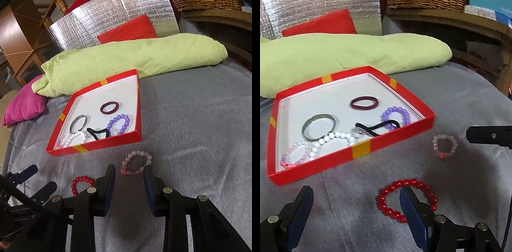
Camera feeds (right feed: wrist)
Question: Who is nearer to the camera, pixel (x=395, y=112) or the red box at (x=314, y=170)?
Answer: the red box at (x=314, y=170)

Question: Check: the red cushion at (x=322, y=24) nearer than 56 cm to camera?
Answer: nope

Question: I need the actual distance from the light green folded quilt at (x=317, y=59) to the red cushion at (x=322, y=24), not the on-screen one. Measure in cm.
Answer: about 58.4 cm

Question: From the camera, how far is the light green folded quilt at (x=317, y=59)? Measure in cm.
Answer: about 35.3 cm

